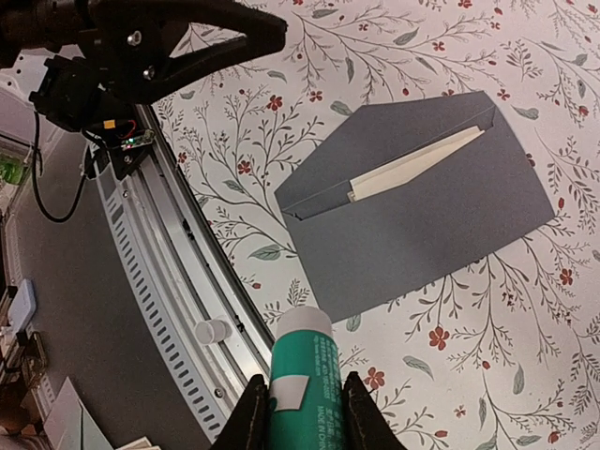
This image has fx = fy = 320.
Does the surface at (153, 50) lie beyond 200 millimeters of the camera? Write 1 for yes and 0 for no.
0
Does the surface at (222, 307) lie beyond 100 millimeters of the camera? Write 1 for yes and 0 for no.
1
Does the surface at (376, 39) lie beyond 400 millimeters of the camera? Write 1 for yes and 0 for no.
0
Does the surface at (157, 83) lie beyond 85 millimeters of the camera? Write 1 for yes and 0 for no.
1
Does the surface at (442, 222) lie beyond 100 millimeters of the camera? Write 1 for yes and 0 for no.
1
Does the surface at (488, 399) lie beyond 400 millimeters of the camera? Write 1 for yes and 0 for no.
0
